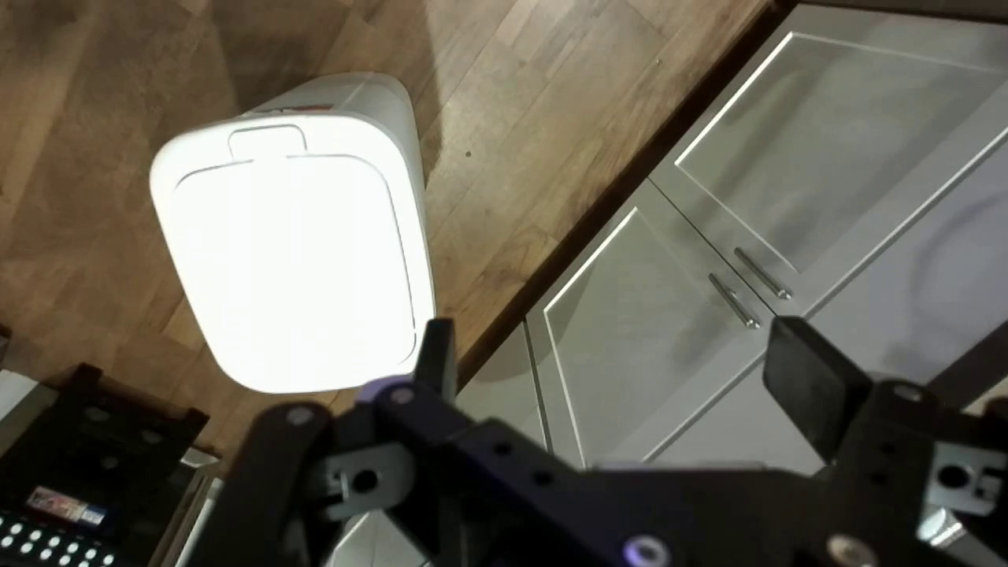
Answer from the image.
range to the lid: 72.5cm
breadth of the lid: 28.7cm
